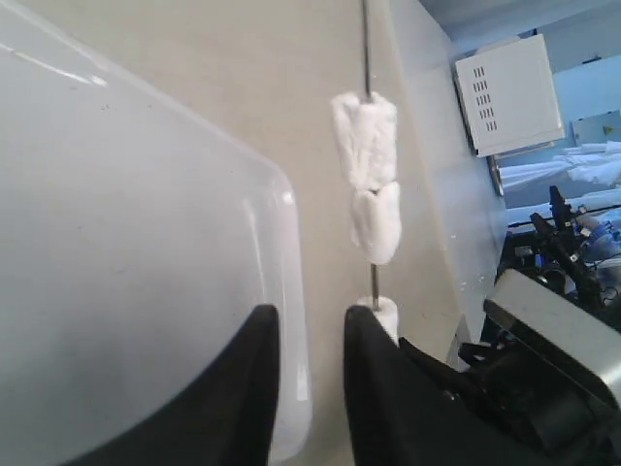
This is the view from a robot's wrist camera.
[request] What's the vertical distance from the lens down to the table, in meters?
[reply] 0.185
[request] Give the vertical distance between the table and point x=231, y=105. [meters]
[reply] 0.000
